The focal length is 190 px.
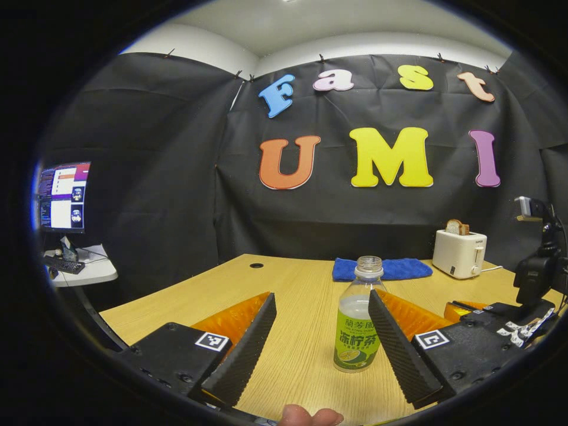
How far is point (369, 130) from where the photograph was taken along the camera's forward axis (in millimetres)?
633

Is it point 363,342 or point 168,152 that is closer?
point 363,342

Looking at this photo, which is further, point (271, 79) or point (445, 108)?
point (271, 79)

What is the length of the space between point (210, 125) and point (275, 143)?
0.410 m

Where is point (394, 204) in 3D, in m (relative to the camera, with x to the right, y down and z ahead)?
(0.390, -0.037, 0.590)

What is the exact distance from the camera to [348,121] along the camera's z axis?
0.680m

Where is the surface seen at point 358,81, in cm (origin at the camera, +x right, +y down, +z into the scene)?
(32.8, -76.5, 67.8)

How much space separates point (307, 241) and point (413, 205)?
0.443 metres

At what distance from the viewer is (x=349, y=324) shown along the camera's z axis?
0.469 feet

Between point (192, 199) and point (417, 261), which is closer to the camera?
point (417, 261)

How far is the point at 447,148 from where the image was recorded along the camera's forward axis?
1.649 feet

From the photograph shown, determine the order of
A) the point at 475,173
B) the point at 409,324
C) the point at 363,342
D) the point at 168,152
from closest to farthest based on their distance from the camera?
the point at 409,324, the point at 363,342, the point at 475,173, the point at 168,152

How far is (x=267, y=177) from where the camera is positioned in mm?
833

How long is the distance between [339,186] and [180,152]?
74.5cm

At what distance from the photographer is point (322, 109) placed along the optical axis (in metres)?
0.756

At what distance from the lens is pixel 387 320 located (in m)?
0.083

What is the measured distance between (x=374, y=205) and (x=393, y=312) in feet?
1.954

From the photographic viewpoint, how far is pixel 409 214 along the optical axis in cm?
56.8

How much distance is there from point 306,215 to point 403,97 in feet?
2.478

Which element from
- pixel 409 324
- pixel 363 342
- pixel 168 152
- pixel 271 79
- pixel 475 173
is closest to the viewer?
pixel 409 324

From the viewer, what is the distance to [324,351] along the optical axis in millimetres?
208

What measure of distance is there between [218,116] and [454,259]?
4.278 feet

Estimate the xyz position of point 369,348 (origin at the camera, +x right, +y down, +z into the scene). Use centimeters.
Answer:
(8.1, 16.5, 13.6)
